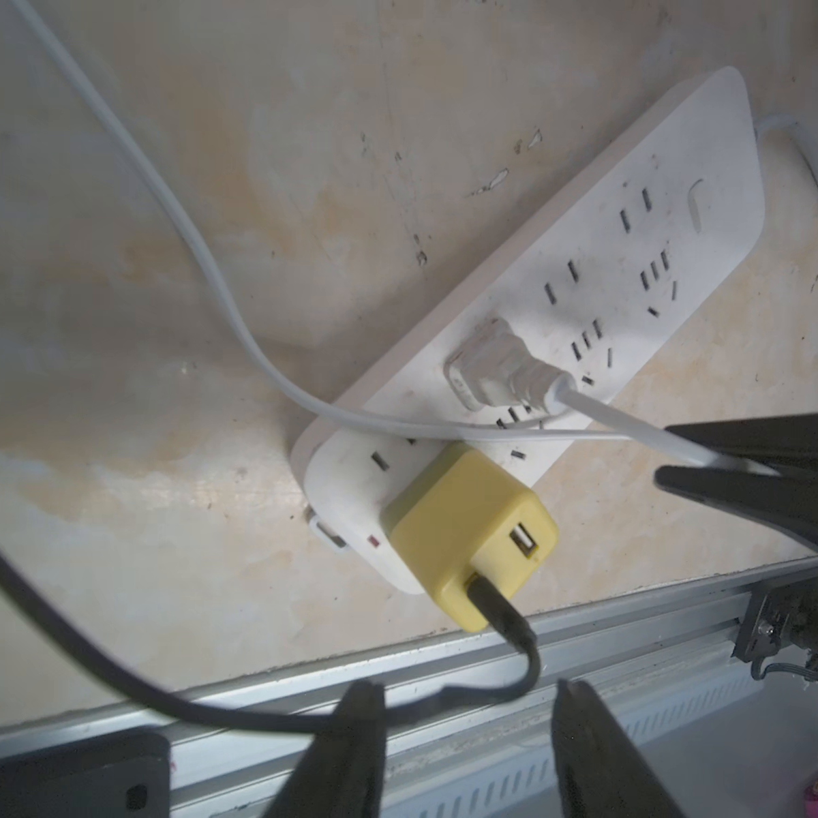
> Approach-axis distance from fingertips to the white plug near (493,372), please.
About 7.6 centimeters along the axis.
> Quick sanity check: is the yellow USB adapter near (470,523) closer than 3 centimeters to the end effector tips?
no
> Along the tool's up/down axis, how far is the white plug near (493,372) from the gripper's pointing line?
Estimate: 3.5 centimeters up.
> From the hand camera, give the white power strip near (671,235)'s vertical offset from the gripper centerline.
6.7 centimeters up in the tool frame.
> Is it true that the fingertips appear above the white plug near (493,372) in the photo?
No.
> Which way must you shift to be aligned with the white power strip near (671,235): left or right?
Pretty sure it's right.
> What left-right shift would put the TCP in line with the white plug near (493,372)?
Something like 1.4 centimeters to the right.
